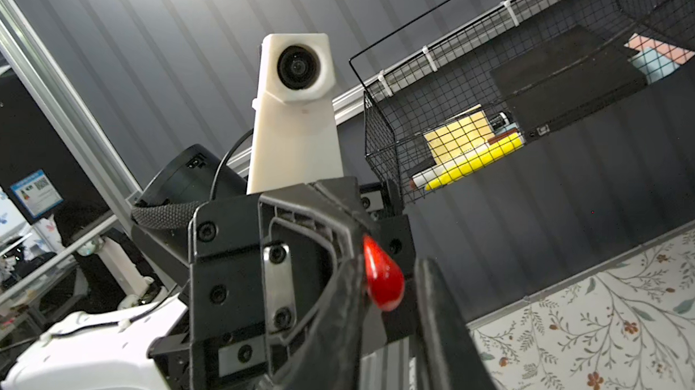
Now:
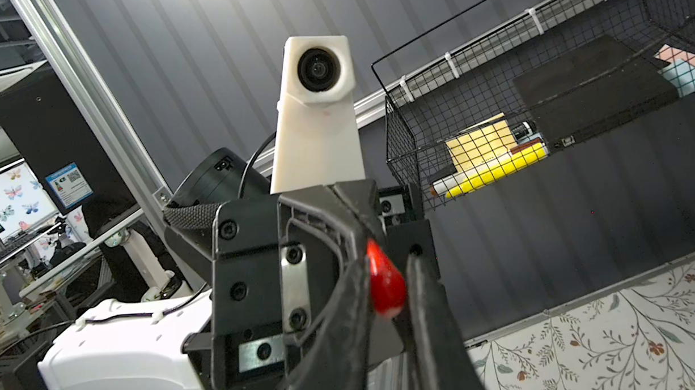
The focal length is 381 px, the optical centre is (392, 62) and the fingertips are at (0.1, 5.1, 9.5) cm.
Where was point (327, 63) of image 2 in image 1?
[306, 61]
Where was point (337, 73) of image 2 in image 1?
[316, 70]
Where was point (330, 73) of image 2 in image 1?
[310, 71]
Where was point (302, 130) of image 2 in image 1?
[281, 129]
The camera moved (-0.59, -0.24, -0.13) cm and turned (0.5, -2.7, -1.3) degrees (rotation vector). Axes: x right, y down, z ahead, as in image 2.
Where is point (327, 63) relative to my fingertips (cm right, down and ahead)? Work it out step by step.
In image 1: (306, 61)
Lens distortion: small
Without the rotation = (306, 61) rotated by (-0.5, 2.7, 1.3) degrees = (325, 63)
Shift in x = 325 - 327 = -2 px, too small to triangulate
Depth ~ 18.3 cm
Right of the camera = (x - centre x) * depth / focal length = (327 - 392) * 18.3 / 381 = -3.1 cm
Down from the camera = (y - centre y) * depth / focal length = (63 - 62) * 18.3 / 381 = 0.0 cm
Offset = (right, down, depth) - fingertips = (-3.1, 0.0, 18.3) - (0.1, 5.1, 9.5) = (-3.2, -5.1, 8.8) cm
If I closed now, would that point be between the fingertips? no
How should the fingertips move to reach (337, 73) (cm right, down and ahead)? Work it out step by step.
In image 1: (316, 70)
Lens distortion: small
Without the rotation = (316, 70) rotated by (-0.5, 2.7, 1.3) degrees = (334, 72)
Shift in x = 334 - 337 = -3 px, too small to triangulate
Depth ~ 18.3 cm
Right of the camera = (x - centre x) * depth / focal length = (337 - 392) * 18.3 / 381 = -2.6 cm
Down from the camera = (y - centre y) * depth / focal length = (73 - 62) * 18.3 / 381 = 0.5 cm
Offset = (right, down, depth) - fingertips = (-2.6, 0.5, 18.3) - (0.1, 5.1, 9.5) = (-2.7, -4.6, 8.8) cm
If I closed now, would that point be between the fingertips? no
